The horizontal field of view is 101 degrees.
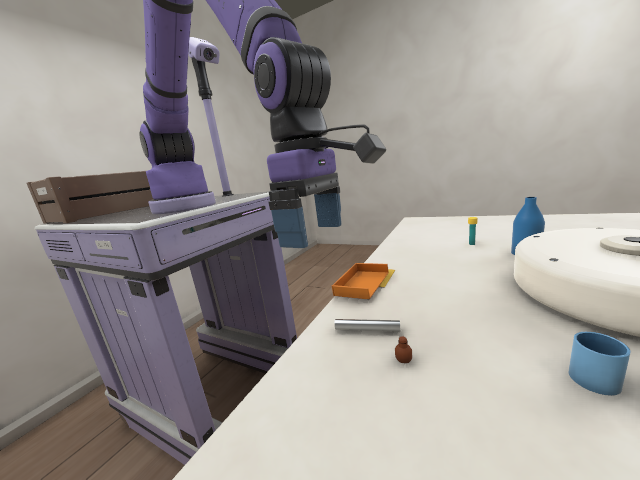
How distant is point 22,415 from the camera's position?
1.296 meters

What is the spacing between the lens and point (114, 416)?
127.2 centimetres

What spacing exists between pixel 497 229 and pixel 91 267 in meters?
1.382

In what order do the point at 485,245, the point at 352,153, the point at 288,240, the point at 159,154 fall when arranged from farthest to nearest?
the point at 352,153 → the point at 485,245 → the point at 159,154 → the point at 288,240

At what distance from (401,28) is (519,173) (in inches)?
68.17

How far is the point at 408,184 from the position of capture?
2.867 meters

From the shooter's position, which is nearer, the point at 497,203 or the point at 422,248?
the point at 422,248

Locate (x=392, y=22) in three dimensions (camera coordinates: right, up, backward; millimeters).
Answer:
(685, 2055, -2501)

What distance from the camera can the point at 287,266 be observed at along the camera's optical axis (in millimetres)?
2937

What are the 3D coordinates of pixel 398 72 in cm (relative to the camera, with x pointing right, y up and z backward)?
(77.1, 164.5, -260.0)

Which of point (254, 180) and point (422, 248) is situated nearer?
point (422, 248)

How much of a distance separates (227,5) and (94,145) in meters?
1.695

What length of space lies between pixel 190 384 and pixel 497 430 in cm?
80.9

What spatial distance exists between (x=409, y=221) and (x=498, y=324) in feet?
2.716

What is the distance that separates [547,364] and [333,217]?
368 mm

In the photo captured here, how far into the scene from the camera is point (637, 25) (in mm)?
1846

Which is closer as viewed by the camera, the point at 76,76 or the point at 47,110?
the point at 47,110

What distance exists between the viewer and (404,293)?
61.3 cm

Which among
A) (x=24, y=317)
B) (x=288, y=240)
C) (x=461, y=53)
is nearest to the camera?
(x=288, y=240)

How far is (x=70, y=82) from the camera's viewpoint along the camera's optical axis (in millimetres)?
1426

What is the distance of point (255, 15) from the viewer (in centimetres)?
30.3

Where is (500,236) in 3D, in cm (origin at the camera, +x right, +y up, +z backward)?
(61.2, 1.2, -89.8)

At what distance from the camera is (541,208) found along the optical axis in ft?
7.859
